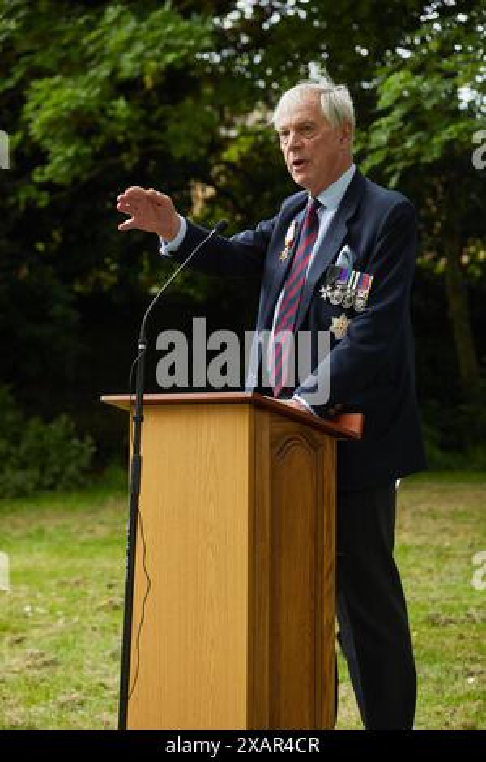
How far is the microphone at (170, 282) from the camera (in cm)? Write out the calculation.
Edge pixels: (224, 221), (137, 356)
Real span across the view ~ 43.9 cm
Span in pixels = sqrt((224 - 137)**2 + (356 - 221)**2) = 161 px
Focal length ~ 2290 px
Depth = focal length * real span / span in pixels = 2290 * 43.9 / 161 = 624.4 cm
